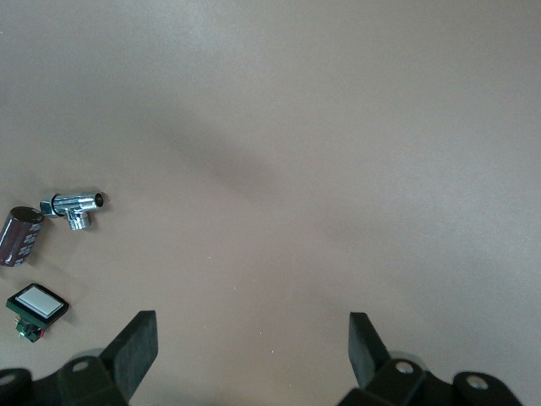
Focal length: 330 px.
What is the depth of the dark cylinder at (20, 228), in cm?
34.0
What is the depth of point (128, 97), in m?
0.32
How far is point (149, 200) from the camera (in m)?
0.34
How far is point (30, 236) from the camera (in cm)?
34.5
